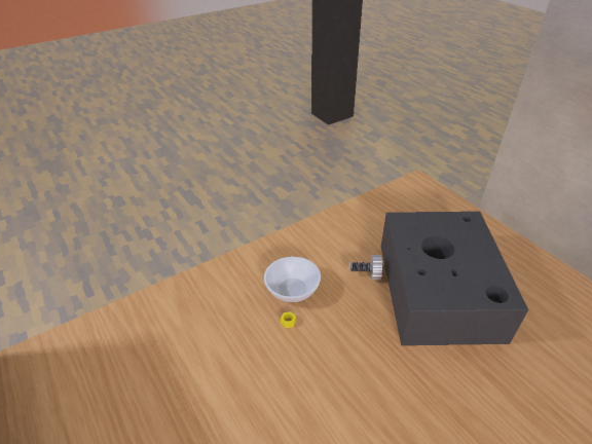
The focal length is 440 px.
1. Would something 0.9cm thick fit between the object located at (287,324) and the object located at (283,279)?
Yes.
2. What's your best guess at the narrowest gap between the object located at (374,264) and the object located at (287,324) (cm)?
11.4
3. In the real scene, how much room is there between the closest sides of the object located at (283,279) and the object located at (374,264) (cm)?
4.9
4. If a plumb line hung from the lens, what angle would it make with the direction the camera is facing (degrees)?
50
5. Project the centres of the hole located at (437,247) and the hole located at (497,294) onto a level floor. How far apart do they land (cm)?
10.4
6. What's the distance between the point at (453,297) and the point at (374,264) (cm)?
13.4
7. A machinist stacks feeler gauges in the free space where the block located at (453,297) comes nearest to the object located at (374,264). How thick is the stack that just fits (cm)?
1.1
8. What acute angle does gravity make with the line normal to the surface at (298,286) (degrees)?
1
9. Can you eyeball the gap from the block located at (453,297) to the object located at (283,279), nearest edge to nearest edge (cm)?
10.5
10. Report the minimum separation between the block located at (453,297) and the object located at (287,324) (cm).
14.1
